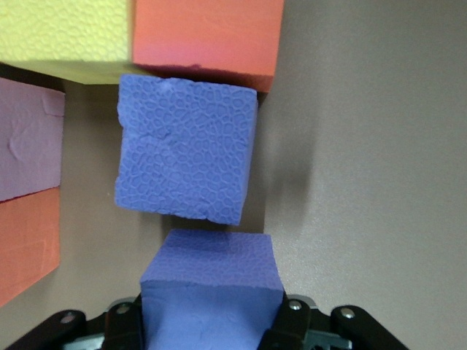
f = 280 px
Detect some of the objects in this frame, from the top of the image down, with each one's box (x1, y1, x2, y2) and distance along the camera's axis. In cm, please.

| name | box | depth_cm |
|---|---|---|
| orange foam block | [133, 0, 284, 92] | 11.6 |
| yellow foam block | [0, 0, 138, 84] | 11.7 |
| purple foam block | [0, 78, 65, 201] | 15.9 |
| orange foam block | [0, 187, 60, 306] | 16.9 |

